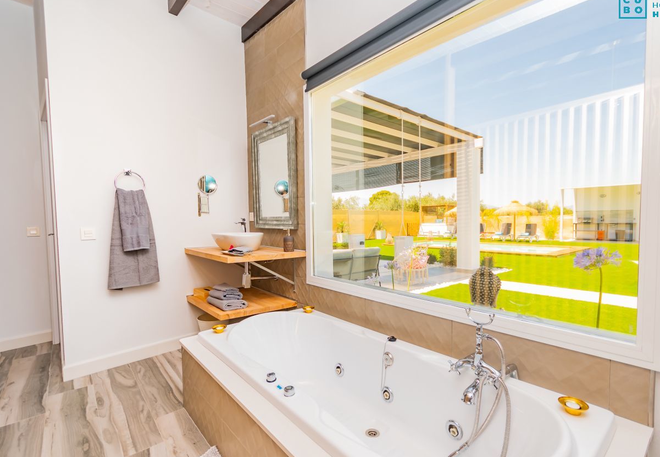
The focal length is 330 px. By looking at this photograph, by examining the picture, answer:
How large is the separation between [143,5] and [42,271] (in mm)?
2637

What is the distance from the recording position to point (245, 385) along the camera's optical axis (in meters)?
1.55

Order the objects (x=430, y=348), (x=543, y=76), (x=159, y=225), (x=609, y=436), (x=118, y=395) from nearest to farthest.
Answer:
(x=609, y=436), (x=543, y=76), (x=430, y=348), (x=118, y=395), (x=159, y=225)

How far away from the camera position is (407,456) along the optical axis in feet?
4.99

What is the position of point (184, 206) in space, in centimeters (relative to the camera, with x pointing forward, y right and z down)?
(307, -132, -20)

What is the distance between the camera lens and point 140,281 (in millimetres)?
2772

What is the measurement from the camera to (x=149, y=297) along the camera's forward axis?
9.53 ft

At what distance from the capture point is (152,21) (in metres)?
2.88

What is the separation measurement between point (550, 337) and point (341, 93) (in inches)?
79.4

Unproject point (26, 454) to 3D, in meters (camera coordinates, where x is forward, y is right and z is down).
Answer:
(1.75, -1.56, 1.16)

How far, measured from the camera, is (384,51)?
6.60ft

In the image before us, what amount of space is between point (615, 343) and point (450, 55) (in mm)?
1524

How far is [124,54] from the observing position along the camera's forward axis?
2755 millimetres

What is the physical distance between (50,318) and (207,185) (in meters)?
2.04

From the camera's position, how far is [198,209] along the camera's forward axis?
10.3 ft

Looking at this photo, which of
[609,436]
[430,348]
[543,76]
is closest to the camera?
[609,436]

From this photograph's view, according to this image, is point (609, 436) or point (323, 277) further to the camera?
point (323, 277)

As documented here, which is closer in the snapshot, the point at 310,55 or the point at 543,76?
the point at 543,76

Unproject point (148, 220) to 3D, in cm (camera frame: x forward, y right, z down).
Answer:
(280, -150, -6)

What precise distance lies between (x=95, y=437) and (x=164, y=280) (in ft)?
4.34

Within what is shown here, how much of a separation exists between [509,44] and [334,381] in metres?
2.06

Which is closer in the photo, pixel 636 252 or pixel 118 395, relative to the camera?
pixel 636 252

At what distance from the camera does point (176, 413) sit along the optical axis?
2.09 metres
